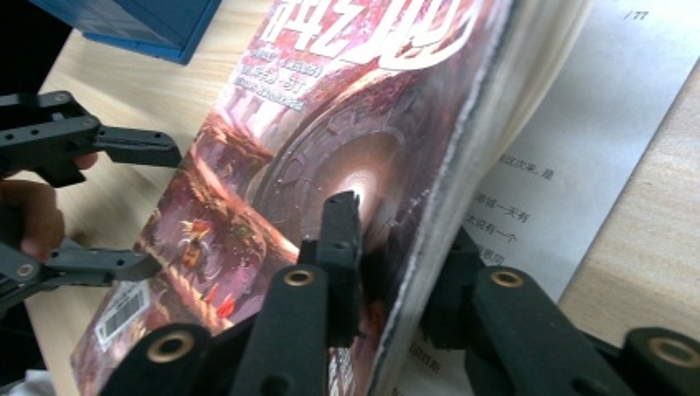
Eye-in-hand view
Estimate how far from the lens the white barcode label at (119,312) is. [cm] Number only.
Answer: 18.9
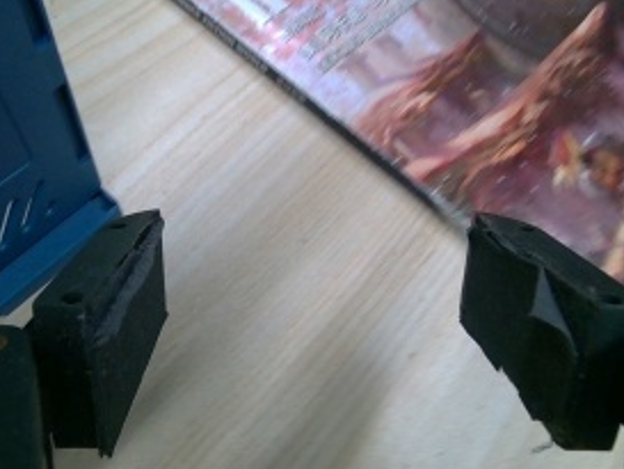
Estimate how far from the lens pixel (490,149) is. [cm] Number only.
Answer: 15.5
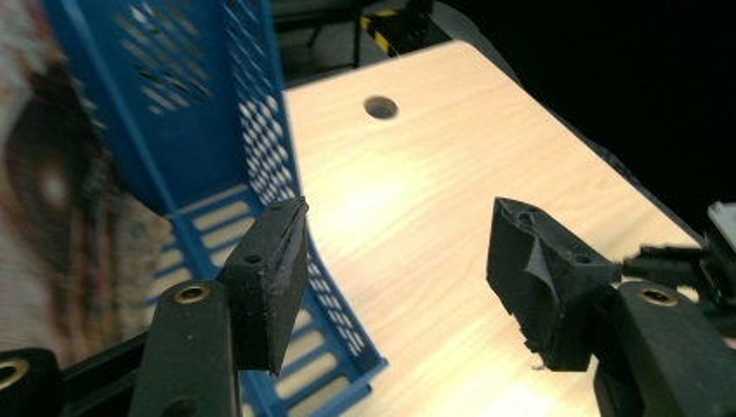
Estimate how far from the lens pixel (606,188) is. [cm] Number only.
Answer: 53.2
